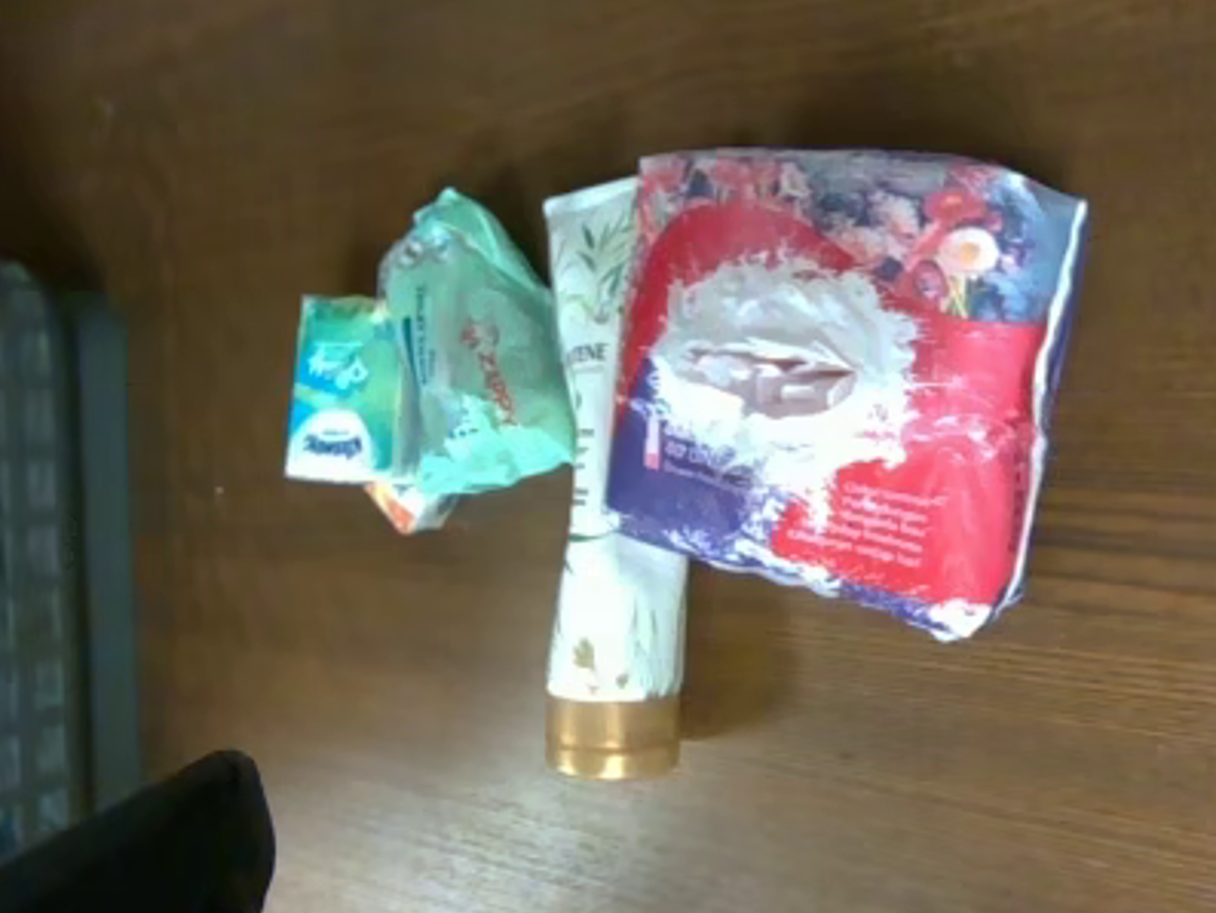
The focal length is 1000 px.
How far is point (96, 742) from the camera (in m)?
0.564
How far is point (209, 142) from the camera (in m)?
0.528
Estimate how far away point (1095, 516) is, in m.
0.295
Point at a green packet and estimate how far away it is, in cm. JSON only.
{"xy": [470, 307], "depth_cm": 37.4}
